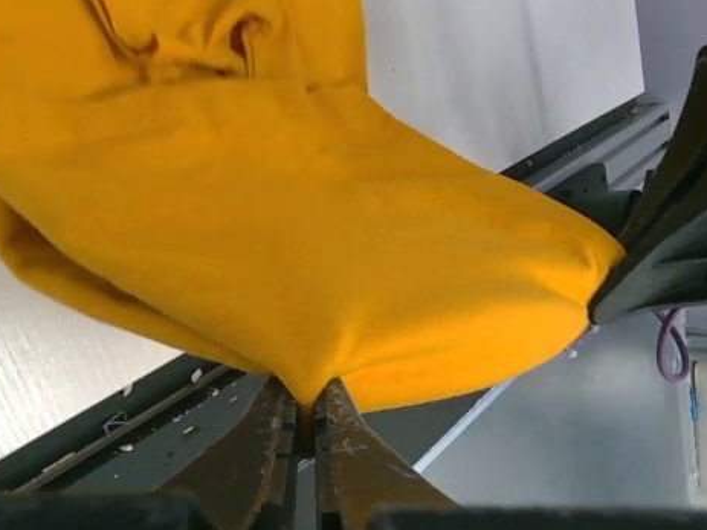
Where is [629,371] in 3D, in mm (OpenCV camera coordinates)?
(283, 110, 698)

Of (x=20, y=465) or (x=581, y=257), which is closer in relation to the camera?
(x=20, y=465)

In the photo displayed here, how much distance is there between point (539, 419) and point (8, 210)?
0.446m

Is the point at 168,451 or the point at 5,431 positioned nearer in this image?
the point at 5,431

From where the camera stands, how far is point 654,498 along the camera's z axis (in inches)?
30.31

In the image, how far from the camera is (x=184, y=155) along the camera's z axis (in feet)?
0.858

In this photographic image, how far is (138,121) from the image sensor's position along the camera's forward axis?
0.261 meters

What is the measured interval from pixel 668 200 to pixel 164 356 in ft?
0.761

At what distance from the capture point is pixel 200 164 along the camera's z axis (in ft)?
0.858

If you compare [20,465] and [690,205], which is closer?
[20,465]

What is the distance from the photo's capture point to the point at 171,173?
0.250 meters

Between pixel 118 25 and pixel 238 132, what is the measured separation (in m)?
0.064

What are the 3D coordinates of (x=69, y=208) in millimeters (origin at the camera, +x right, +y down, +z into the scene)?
(-96, -19, 217)

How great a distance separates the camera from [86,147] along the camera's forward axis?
244 millimetres

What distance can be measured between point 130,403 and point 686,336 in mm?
674

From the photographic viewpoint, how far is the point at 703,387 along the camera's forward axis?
0.862 m

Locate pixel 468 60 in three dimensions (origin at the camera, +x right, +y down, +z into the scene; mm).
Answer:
(76, -141, 464)

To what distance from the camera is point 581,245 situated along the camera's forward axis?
0.945 feet

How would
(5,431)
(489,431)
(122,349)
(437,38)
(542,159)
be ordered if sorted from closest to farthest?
(5,431)
(122,349)
(437,38)
(489,431)
(542,159)

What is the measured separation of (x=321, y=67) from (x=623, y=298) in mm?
186

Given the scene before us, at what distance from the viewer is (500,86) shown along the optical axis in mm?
495

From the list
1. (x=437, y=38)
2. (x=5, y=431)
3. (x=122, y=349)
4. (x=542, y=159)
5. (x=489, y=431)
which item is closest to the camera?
(x=5, y=431)

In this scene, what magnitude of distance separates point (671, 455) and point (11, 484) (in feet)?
2.553
